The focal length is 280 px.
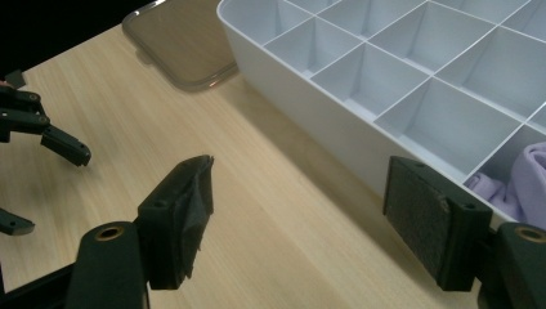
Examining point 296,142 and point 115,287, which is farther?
point 296,142

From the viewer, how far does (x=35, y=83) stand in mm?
366

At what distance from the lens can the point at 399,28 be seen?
24.8cm

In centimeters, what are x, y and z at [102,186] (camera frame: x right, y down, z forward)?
(-15.7, 2.9, 25.6)

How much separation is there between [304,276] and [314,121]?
110mm

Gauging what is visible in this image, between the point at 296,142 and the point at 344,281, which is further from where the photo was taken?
the point at 296,142

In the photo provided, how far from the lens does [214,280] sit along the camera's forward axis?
196 millimetres

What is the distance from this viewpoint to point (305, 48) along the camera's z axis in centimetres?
27.7

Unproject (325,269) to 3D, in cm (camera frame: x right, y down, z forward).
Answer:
(3.5, 7.8, 18.8)

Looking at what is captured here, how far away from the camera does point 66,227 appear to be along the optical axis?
238 mm

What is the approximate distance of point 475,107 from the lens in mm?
181

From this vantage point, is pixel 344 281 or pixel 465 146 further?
pixel 465 146

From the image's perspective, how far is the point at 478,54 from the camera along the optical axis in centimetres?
22.6

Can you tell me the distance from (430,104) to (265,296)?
0.182m

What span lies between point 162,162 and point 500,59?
30.1cm

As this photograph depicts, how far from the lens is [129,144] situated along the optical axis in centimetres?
28.0

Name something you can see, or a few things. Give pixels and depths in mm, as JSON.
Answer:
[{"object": "lilac cloth", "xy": [524, 174], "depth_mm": 153}]

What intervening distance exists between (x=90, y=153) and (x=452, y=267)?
0.281 metres
